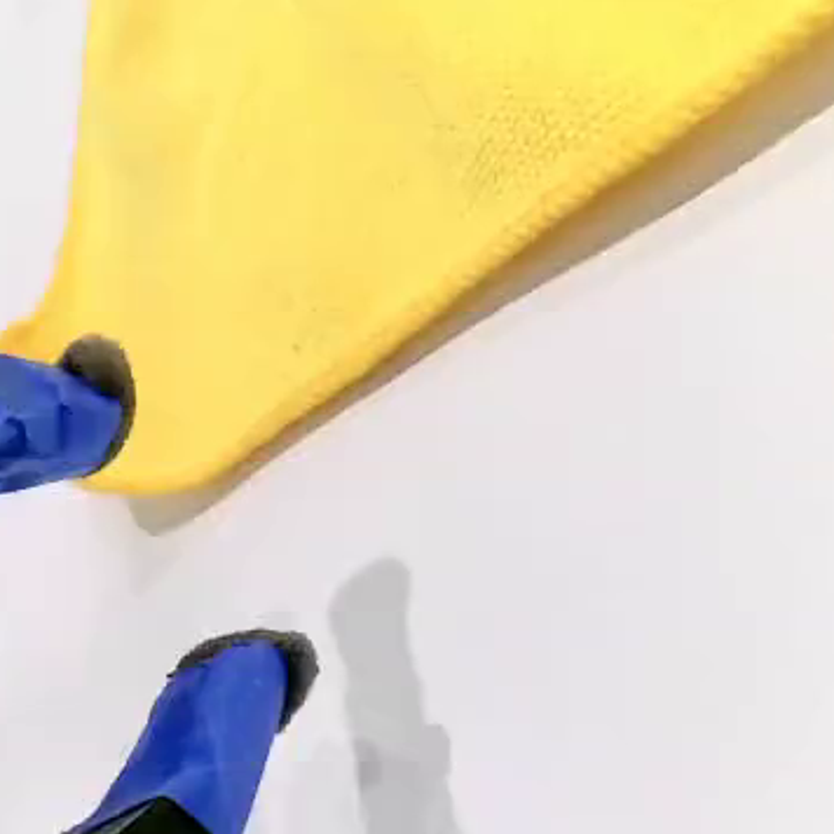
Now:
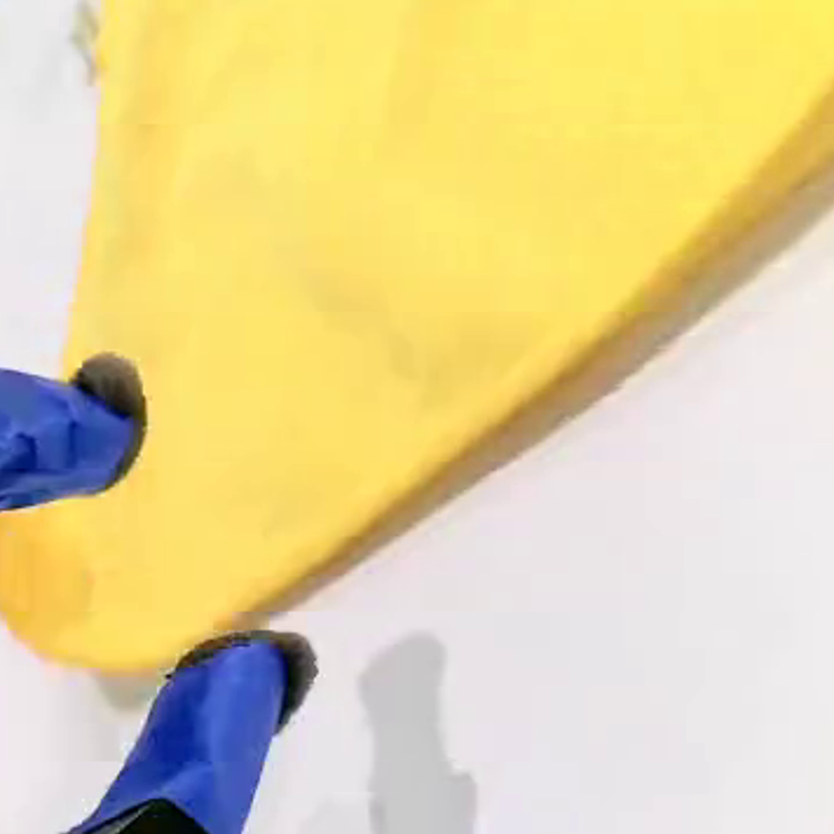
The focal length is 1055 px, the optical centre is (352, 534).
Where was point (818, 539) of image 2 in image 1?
out of view
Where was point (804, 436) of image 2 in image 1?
out of view
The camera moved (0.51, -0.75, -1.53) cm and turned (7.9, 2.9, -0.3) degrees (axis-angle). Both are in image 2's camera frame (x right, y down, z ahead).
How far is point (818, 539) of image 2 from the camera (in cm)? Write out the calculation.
Same point in image 1: out of view, so can't triangulate
Depth by eye ≈ 14.8 cm
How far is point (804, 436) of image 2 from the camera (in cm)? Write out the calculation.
Same point in image 1: out of view, so can't triangulate
Depth by eye ≈ 15.4 cm
